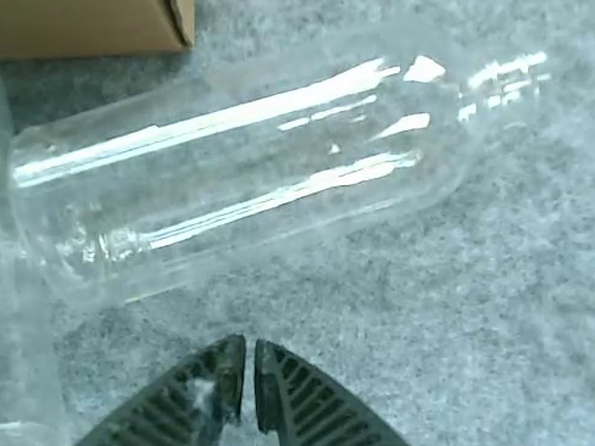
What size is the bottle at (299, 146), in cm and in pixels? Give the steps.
Actual size ≈ 14.1 cm
Opposite edges: (23, 232), (545, 70)
Apparent size = √((545 − 23)² + (232 − 70)²) = 547 px
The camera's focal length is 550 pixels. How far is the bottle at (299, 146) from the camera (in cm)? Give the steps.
Distance from the camera = focal length × actual size ÷ apparent size = 550 × 14.1 ÷ 547 = 14.2 cm
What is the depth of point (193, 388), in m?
0.104
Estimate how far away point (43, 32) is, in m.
0.132
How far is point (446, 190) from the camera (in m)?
0.139
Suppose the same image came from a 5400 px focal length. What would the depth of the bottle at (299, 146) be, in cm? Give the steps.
Distance from the camera = focal length × actual size ÷ apparent size = 5400 × 14.1 ÷ 547 = 139.2 cm
